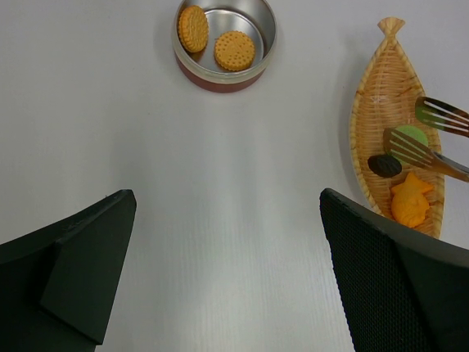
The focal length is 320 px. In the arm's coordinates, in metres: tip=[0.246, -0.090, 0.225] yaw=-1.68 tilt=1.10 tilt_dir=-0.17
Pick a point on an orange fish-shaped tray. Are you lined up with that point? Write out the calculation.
Orange fish-shaped tray: at (390, 88)
Spot straight below the gripper: (206, 215)
Offset right in the picture ≈ 0.218 m
Offset up in the picture ≈ 0.149 m
Picture right, in the arm's axes = (cos(yaw), sin(yaw)) = (cos(-1.68), sin(-1.68)) = (-0.109, -0.994)
Picture up, in the arm's axes = (-sin(yaw), cos(yaw)) = (0.994, -0.109)
Move = offset right × picture right + offset up × picture up = 0.218 × (-0.109, -0.994) + 0.149 × (0.994, -0.109) = (0.124, -0.233) m
Target = tip + move = (0.246, -0.090) + (0.124, -0.233) = (0.370, -0.323) m
Length of the move = √(0.124² + (-0.233)²) = 0.264 m
Lined up (within 0.02 m)? 0.264 ≥ 0.02, so no
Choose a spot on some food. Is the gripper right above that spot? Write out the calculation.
Food: at (233, 45)
Spot straight below the gripper: (206, 215)
Offset right in the picture ≈ 0.028 m
Offset up in the picture ≈ 0.193 m
Picture right, in the arm's axes = (cos(yaw), sin(yaw)) = (cos(-1.68), sin(-1.68)) = (-0.109, -0.994)
Picture up, in the arm's axes = (-sin(yaw), cos(yaw)) = (0.994, -0.109)
Move = offset right × picture right + offset up × picture up = 0.028 × (-0.109, -0.994) + 0.193 × (0.994, -0.109) = (0.189, -0.049) m
Target = tip + move = (0.246, -0.090) + (0.189, -0.049) = (0.435, -0.139) m
Length of the move = √(0.189² + (-0.049)²) = 0.195 m
Lined up (within 0.02 m)? 0.195 ≥ 0.02, so no
